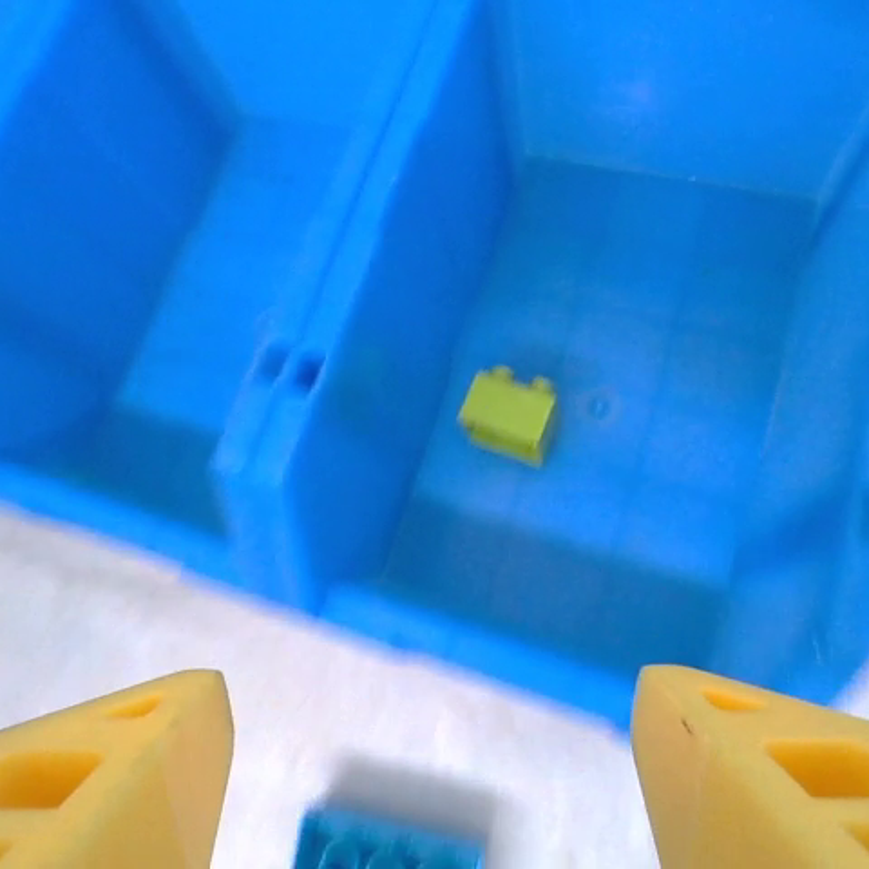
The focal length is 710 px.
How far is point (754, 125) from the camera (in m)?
0.266
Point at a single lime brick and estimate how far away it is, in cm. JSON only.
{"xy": [509, 415], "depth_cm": 26.4}
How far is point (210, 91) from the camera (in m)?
0.343
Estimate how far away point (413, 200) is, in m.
0.220
